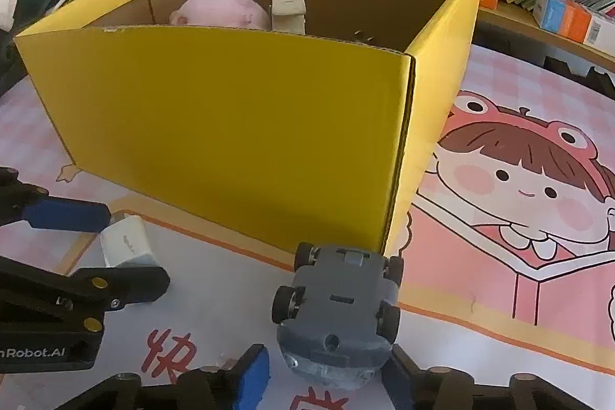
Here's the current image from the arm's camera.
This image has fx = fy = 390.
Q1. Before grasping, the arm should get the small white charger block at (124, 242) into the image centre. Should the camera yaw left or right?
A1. Left

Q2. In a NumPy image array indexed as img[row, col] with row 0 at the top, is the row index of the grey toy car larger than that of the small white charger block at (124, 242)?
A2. Yes

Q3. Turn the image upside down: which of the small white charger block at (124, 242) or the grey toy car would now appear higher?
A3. The grey toy car

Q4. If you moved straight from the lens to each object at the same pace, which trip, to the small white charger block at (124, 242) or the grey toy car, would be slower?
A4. The small white charger block

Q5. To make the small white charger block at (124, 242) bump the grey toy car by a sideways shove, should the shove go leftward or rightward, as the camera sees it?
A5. Rightward

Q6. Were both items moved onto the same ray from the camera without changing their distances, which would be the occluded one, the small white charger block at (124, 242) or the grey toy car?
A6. The small white charger block

